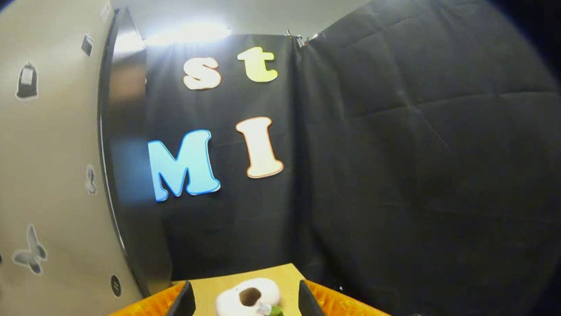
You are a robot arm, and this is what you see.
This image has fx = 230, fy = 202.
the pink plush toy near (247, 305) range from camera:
0.39 metres.
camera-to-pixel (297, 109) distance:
1.08 metres.
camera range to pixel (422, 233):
0.59 metres.
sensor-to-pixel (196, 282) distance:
0.58 metres.
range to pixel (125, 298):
0.21 metres.
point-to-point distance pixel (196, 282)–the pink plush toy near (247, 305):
0.29 metres.
